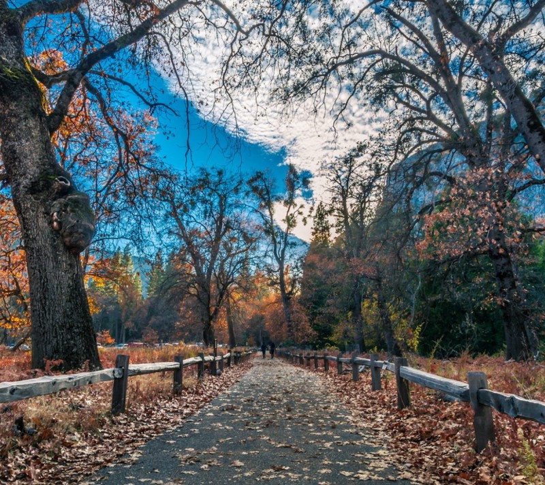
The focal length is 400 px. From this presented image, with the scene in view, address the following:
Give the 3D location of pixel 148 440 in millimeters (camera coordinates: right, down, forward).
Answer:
(-1750, 2802, 5645)

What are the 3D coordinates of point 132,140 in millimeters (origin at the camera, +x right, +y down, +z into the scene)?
(-4334, -3153, 12344)

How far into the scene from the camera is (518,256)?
11.8 metres

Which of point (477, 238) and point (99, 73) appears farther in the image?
point (477, 238)

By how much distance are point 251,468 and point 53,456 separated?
238 centimetres

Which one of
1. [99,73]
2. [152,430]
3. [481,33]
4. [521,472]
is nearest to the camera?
[521,472]

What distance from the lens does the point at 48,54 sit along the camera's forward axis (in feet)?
29.9

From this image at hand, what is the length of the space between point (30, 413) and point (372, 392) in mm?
7714

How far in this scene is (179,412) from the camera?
7.80 m

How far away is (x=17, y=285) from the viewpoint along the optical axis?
46.3 ft

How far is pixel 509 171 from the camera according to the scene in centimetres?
855

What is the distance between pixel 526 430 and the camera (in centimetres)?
462

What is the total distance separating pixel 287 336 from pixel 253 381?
26.2 metres

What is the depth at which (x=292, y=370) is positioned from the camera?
2123 cm

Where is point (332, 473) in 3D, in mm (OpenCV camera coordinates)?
(630, 2438, 4215)

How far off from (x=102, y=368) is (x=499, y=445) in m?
6.81

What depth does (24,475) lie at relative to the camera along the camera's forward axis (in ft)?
13.3

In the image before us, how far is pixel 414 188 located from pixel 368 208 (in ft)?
6.68

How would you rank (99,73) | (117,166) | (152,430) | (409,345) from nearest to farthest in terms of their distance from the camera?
(152,430), (99,73), (117,166), (409,345)

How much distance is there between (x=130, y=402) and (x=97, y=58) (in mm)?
7016

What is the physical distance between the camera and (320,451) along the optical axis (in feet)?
16.7

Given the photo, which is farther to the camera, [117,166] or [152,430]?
[117,166]

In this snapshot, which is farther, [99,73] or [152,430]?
[99,73]
